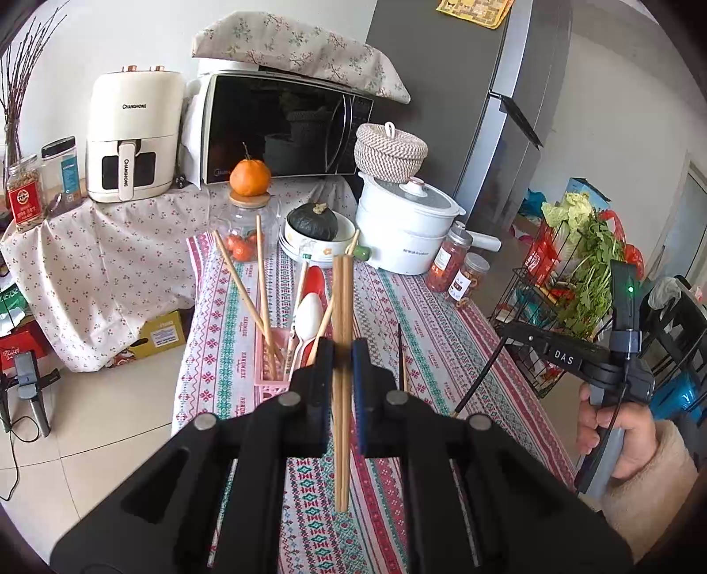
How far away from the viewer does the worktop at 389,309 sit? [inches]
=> 20.3 in.
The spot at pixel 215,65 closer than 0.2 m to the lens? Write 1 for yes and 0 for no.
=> 0
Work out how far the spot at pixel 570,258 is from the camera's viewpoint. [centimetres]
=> 44.5 cm.
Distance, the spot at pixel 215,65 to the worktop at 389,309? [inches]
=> 24.6 in.
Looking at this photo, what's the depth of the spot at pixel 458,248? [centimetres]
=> 53.0 cm.
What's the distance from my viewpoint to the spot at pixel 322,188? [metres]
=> 0.775 m.
